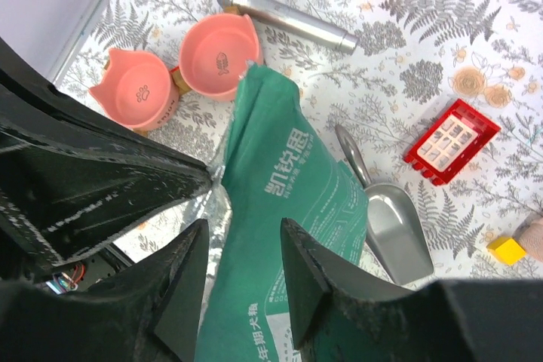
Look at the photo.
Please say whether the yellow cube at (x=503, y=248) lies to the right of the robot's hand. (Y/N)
Y
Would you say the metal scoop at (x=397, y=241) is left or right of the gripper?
Right, no doubt.
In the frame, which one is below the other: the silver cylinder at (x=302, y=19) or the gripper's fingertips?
In the frame, the gripper's fingertips are below the silver cylinder at (x=302, y=19).
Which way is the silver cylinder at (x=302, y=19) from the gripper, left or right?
Hmm, right.
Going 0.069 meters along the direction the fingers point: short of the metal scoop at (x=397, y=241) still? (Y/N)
Y
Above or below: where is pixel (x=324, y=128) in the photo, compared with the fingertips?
In the photo, pixel (x=324, y=128) is above the fingertips.
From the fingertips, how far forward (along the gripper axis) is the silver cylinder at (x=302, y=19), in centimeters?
Close to 41.8 centimeters.
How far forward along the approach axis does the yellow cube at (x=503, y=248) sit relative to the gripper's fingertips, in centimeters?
About 11.8 centimeters.
